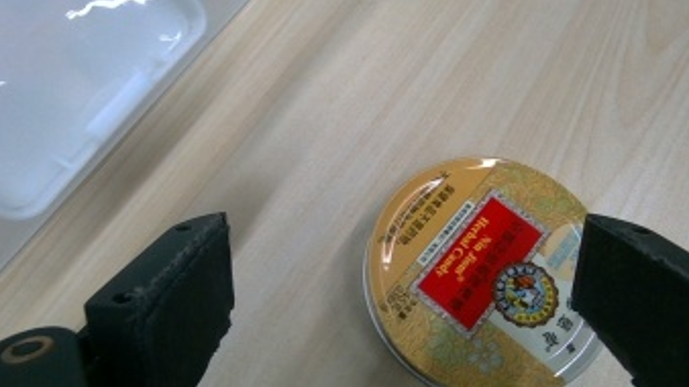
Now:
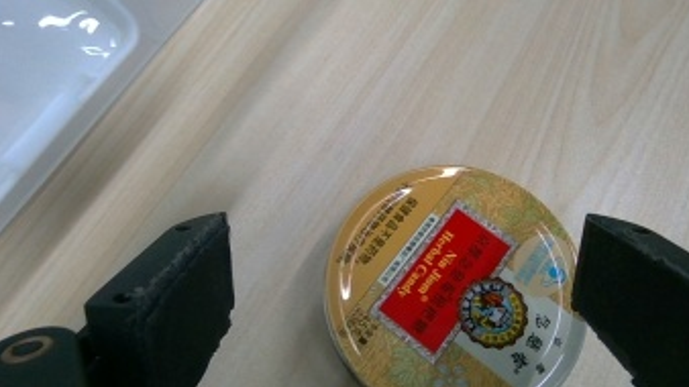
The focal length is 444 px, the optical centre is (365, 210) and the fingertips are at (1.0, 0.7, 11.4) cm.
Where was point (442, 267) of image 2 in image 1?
[478, 250]
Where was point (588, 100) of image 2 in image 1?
[614, 104]
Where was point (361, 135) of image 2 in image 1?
[397, 130]
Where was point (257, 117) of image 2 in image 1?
[298, 110]
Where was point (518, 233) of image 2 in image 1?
[550, 221]
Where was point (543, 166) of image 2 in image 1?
[570, 163]
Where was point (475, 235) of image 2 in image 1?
[509, 222]
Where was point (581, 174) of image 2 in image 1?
[608, 172]
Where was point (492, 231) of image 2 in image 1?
[525, 218]
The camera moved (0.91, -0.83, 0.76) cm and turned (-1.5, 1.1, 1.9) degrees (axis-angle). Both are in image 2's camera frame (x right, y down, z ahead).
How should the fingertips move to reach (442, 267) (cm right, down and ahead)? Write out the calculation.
Same point in image 1: (478, 250)
Lens distortion: small
With the camera's turn undone = (478, 250) rotated by (1.5, -1.1, -1.9) degrees = (470, 235)
Parallax in y = 235 − 267 = -32 px
Pixels from centre = 235 − 210 = 25 px
Depth = (focal length × move down − pixels from centre × move ahead) / parallax = (444 × (-0.83) − 25 × 0.76) / (-32) = (-368.52 − 19) / (-32) = -387.52 / (-32) = 12.1 cm
Right of the camera = (x − centre x) × depth / focal length = (442 − 365) × 12.1 / 444 = 2.1 cm
Down from the camera = (y − centre y) × depth / focal length = (267 − 210) × 12.1 / 444 = 1.6 cm
Offset = (right, down, depth) − fingertips = (2.1, 1.6, 12.1) − (1.0, 0.7, 11.4) = (1.1, 0.9, 0.7) cm
Between the fingers? maybe
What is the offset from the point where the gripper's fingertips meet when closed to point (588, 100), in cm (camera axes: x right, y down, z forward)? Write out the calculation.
Same point in image 1: (614, 104)
Lens distortion: small, but the parallax is too slight for a reliable depth
Depth by eye ≈ 16.8 cm
Right of the camera = (x − centre x) × depth / focal length = (588 − 365) × 16.8 / 444 = 8.4 cm
Down from the camera = (y − centre y) × depth / focal length = (100 − 210) × 16.8 / 444 = -4.2 cm
Offset = (right, down, depth) − fingertips = (8.4, -4.2, 16.8) − (1.0, 0.7, 11.4) = (7.4, -4.9, 5.4) cm
Between the fingers? no
